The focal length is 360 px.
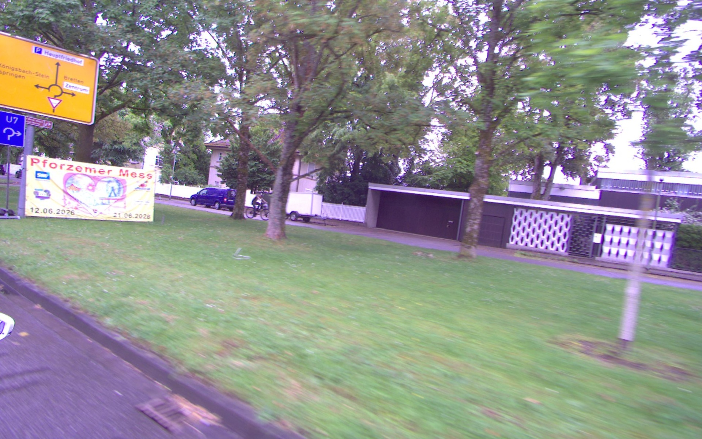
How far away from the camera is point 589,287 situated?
8918 millimetres

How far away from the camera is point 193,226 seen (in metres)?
13.0

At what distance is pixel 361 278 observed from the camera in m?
7.26

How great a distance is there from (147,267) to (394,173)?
26.5 metres

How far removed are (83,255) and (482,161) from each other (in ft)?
35.8

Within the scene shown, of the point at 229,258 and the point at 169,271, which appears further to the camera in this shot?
the point at 229,258

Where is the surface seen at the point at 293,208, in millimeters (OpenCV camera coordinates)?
(-4369, -1442, 26444)

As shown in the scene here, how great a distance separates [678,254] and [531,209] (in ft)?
27.6

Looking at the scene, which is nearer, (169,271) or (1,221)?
(169,271)

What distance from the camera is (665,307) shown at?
288 inches

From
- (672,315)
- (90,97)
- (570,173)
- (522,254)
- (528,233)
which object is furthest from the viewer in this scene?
(570,173)

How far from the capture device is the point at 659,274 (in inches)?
709

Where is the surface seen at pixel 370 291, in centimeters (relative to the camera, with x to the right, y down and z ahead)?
(30, 102, 620)

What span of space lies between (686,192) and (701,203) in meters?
1.07

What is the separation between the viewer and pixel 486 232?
24.8 meters

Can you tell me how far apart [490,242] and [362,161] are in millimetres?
12230

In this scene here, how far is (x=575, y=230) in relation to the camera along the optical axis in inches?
881

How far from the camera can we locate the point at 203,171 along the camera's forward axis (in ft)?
170

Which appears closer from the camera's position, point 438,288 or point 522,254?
point 438,288

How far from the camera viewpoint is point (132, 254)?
7.21 meters

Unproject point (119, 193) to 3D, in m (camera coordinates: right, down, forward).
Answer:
(-7.96, -1.17, 12.30)

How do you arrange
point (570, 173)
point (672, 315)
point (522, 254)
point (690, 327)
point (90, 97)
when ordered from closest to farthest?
point (690, 327) → point (672, 315) → point (90, 97) → point (522, 254) → point (570, 173)

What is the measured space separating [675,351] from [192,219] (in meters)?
16.3
